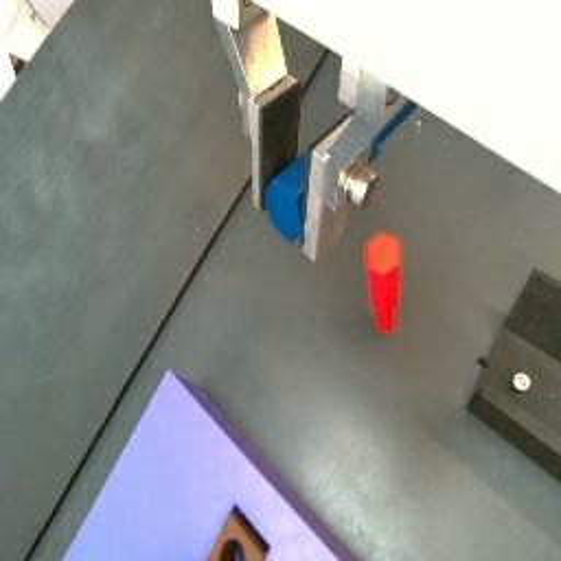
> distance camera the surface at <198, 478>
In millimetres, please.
Depth: 257 mm.
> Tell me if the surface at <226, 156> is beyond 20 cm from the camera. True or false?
true
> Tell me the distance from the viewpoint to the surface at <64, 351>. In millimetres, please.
That's 333 mm.
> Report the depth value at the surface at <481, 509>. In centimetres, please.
Looks like 24.4 cm.
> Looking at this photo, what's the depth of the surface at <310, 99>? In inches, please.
Maybe 16.2 in.
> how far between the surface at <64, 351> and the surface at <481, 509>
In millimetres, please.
372 mm
